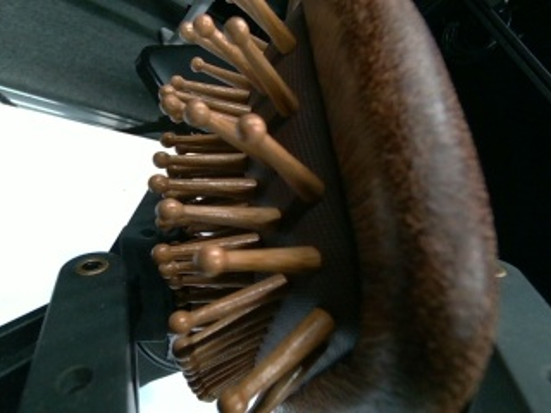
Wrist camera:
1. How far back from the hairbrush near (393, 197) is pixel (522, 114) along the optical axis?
103 centimetres
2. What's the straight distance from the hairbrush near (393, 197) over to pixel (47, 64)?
153 centimetres
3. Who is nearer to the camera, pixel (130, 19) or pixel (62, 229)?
pixel (62, 229)
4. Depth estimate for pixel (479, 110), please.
117 centimetres
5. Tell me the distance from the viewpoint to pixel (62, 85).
125 centimetres
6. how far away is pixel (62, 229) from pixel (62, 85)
118 centimetres
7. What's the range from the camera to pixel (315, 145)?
7 centimetres
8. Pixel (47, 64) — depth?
125 centimetres
